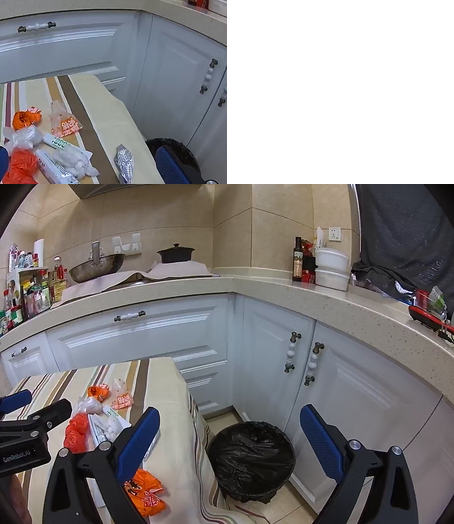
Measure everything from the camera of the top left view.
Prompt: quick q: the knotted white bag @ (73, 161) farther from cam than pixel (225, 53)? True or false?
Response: false

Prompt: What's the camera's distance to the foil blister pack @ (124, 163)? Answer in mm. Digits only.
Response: 263

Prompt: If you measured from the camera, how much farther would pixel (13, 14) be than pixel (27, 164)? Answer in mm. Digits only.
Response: 209

